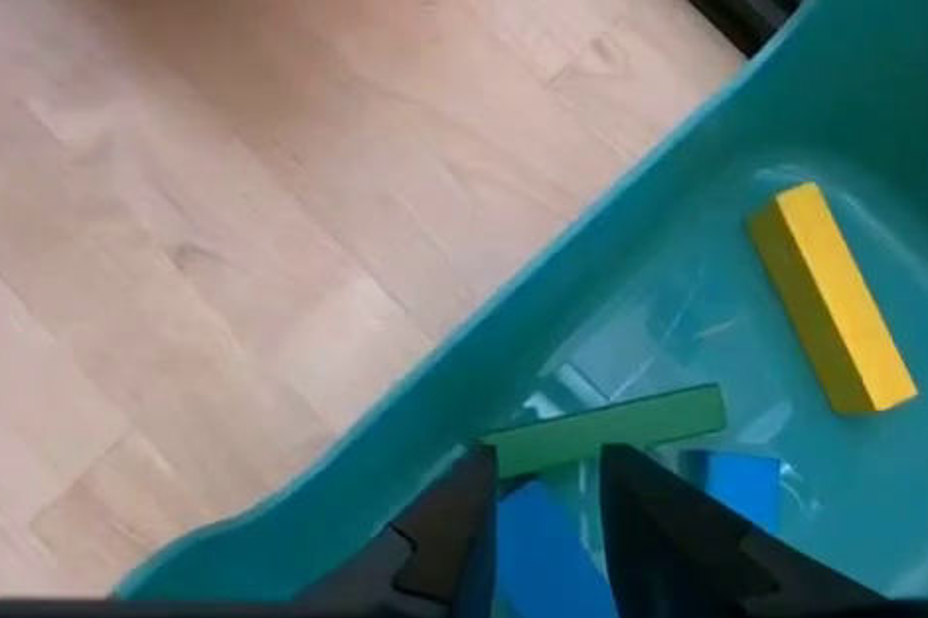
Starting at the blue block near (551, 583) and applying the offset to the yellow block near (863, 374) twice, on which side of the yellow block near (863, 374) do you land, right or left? right
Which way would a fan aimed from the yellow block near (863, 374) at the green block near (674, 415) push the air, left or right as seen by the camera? left
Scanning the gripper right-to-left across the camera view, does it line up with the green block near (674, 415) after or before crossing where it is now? before
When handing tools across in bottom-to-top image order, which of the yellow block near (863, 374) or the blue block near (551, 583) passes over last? the yellow block
